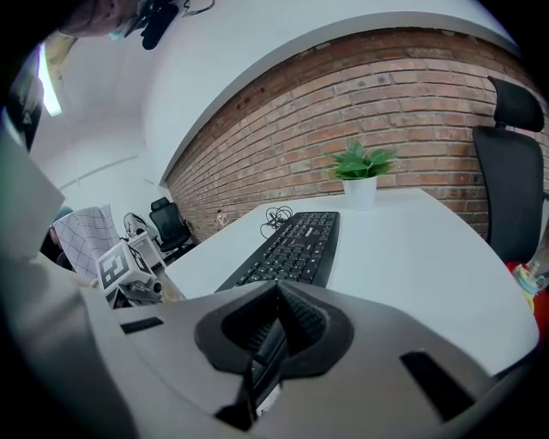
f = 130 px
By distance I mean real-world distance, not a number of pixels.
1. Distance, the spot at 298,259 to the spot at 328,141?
approximately 53.2 cm
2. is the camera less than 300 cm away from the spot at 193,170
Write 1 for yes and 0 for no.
1
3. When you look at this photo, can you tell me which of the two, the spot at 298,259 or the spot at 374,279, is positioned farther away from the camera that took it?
the spot at 298,259
